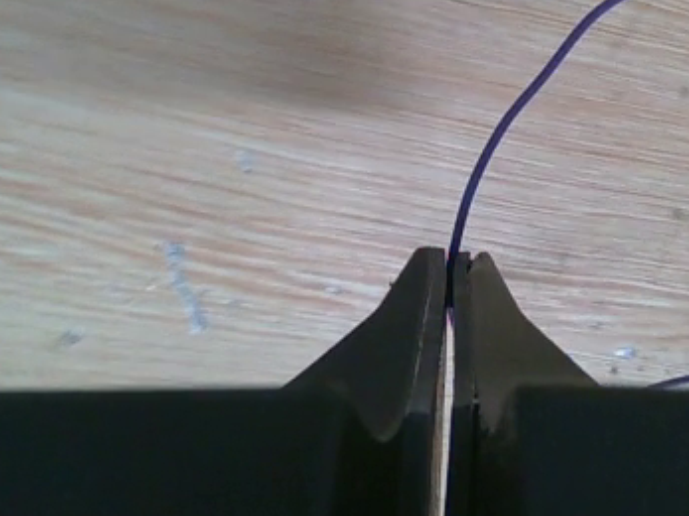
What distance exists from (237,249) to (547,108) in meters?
0.08

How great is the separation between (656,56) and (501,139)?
0.141 feet

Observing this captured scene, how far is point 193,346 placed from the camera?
196 mm

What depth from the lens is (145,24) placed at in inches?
6.26

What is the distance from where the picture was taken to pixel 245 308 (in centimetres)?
19.4

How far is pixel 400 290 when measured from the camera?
118 millimetres

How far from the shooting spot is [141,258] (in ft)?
0.60

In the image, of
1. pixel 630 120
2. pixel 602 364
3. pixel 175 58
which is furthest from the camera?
pixel 602 364

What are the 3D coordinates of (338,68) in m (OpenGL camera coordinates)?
(-0.001, 0.041, -0.168)

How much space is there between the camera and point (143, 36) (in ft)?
0.53

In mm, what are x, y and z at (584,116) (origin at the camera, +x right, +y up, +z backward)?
(58, 34, -182)

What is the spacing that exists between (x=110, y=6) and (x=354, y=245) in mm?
75

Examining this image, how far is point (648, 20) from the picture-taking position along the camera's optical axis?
172mm

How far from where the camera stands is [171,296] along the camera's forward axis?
189 mm

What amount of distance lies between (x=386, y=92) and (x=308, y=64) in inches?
0.72

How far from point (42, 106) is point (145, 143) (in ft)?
0.07

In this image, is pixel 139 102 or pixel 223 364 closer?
pixel 139 102

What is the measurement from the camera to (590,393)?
0.111 ft

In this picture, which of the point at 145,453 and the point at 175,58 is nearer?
the point at 145,453

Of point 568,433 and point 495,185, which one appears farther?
point 495,185

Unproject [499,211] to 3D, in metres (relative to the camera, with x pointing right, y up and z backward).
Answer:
(0.039, 0.012, -0.191)

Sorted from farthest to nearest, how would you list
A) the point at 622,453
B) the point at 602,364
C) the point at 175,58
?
the point at 602,364
the point at 175,58
the point at 622,453

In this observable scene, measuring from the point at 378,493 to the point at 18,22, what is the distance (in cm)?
13.9
